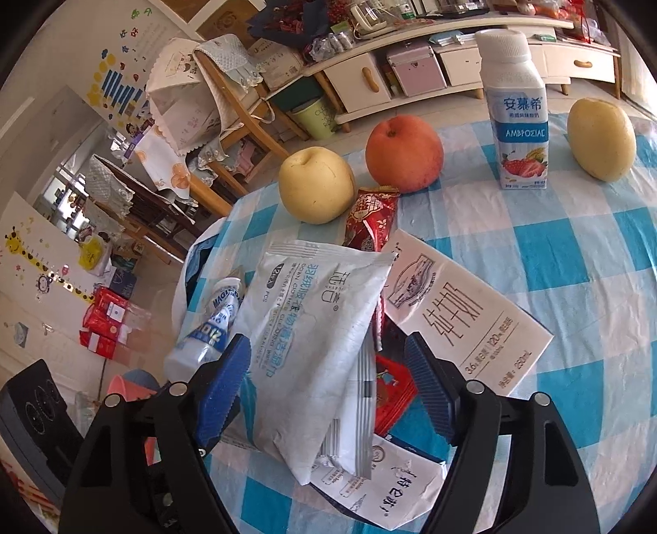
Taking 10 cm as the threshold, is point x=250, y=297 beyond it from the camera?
yep

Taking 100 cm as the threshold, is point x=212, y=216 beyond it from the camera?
yep

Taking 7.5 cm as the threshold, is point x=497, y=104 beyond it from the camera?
yep

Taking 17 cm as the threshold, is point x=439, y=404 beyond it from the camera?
nope

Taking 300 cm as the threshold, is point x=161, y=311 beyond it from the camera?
nope

